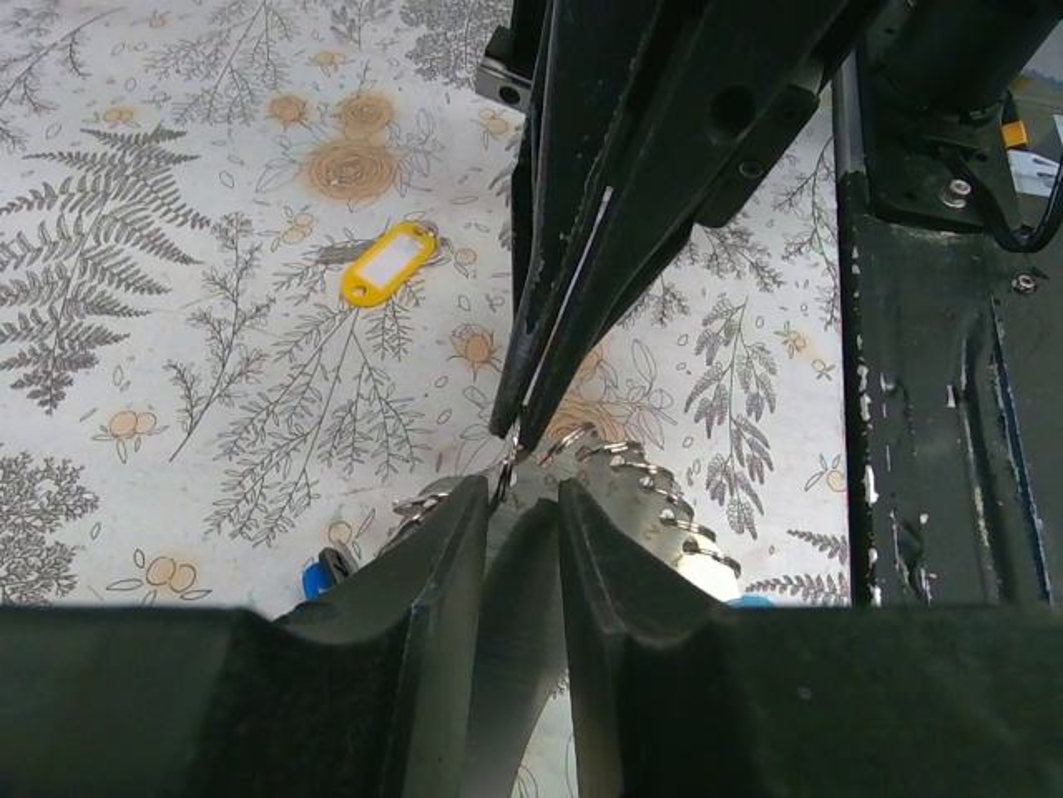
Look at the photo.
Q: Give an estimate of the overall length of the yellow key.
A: At full length, the yellow key measures close to 2 in.
